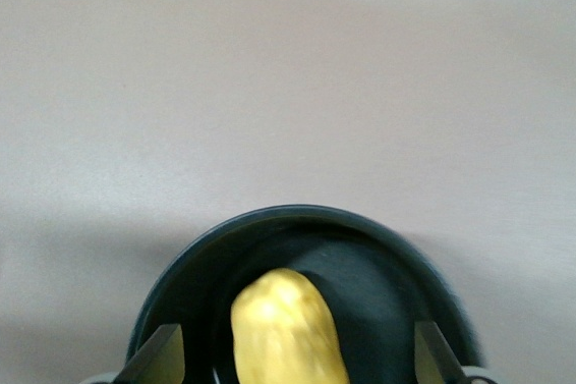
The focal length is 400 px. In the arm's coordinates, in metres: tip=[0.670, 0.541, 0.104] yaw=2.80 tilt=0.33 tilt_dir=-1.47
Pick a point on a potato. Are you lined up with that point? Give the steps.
Potato: pixel (289, 350)
Where the gripper would land: (321, 310)
Gap right in the picture ≈ -0.015 m
Gap up in the picture ≈ -0.018 m
Picture right, in the arm's axes = (cos(yaw), sin(yaw)) = (cos(2.80), sin(2.80)) = (-0.942, 0.335)
Picture up, in the arm's axes = (-sin(yaw), cos(yaw)) = (-0.335, -0.942)
Move = gap right × picture right + gap up × picture up = -0.015 × (-0.942, 0.335) + (-0.018) × (-0.335, -0.942) = (0.020, 0.012) m
Goal = tip + move = (0.670, 0.541) + (0.020, 0.012) = (0.690, 0.553) m
Length of the move = √(0.020² + 0.012²) = 0.023 m
Lined up (within 0.02 m)? 0.023 ≥ 0.02, so no
